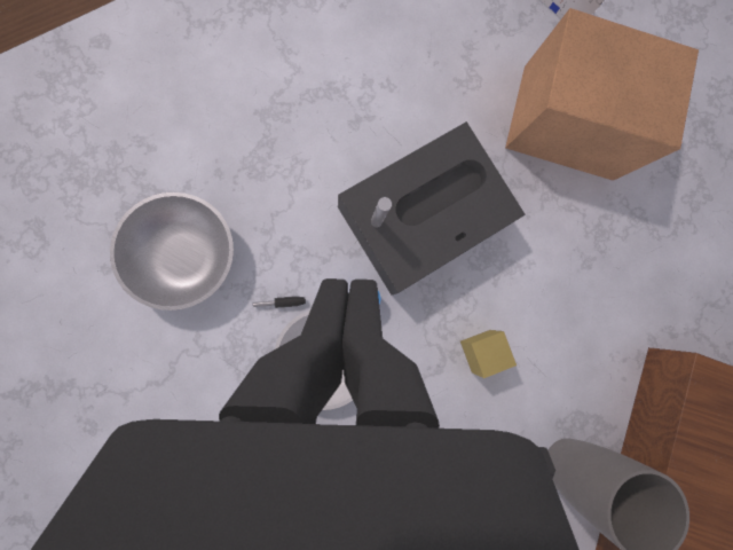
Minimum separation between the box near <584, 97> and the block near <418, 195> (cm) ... 3.9
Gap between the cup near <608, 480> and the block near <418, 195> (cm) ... 17.5
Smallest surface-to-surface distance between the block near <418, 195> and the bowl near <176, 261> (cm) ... 8.8
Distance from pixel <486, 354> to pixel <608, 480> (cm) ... 11.1
